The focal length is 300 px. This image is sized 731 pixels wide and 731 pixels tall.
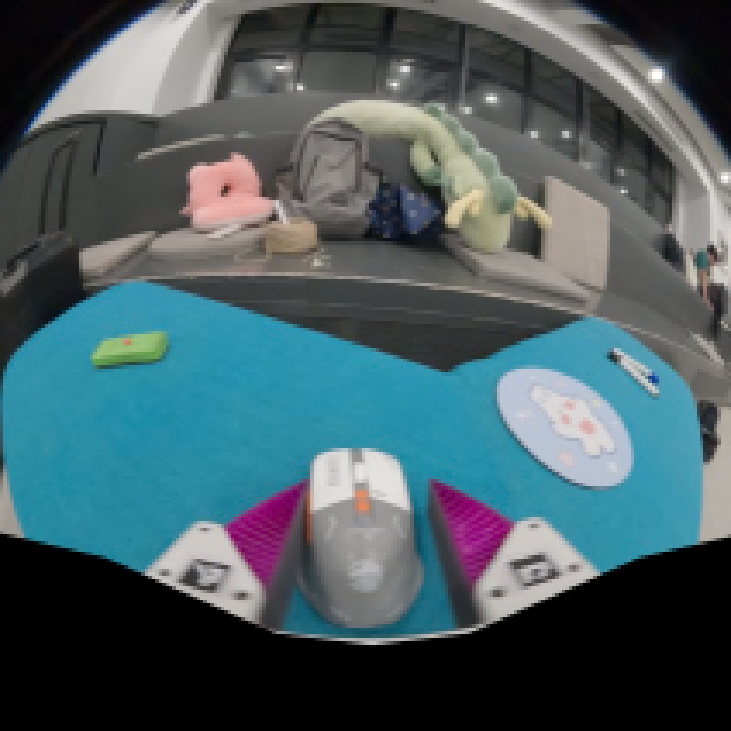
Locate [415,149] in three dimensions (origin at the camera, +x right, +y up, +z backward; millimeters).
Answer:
(178, 796, -891)

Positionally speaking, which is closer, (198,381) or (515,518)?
(515,518)

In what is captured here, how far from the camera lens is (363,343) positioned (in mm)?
680

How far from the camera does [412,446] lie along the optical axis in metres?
0.243

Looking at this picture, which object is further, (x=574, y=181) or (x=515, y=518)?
(x=574, y=181)

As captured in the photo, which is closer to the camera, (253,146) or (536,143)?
(253,146)

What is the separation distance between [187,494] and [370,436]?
156 mm

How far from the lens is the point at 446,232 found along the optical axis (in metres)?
1.057

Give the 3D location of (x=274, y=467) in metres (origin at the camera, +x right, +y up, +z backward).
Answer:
(-0.069, -0.076, -0.210)

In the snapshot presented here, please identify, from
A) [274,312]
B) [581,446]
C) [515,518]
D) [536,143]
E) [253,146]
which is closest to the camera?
[515,518]

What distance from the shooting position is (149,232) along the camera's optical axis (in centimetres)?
88.8

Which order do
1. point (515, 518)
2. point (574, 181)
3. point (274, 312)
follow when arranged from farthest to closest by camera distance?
point (574, 181)
point (274, 312)
point (515, 518)

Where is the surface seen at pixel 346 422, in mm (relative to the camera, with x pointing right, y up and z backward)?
(-17, -49, -260)

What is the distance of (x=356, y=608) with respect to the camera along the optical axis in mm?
103

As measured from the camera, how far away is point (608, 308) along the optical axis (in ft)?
2.754

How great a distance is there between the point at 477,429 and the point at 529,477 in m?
0.070

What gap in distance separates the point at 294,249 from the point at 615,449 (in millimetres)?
782

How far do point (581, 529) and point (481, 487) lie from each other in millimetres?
102

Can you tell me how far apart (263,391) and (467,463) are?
0.198 meters

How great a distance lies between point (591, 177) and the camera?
1.353 meters

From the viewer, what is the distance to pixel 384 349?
69.7 cm

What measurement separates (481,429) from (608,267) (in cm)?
162.3

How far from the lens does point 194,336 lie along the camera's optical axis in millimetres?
356
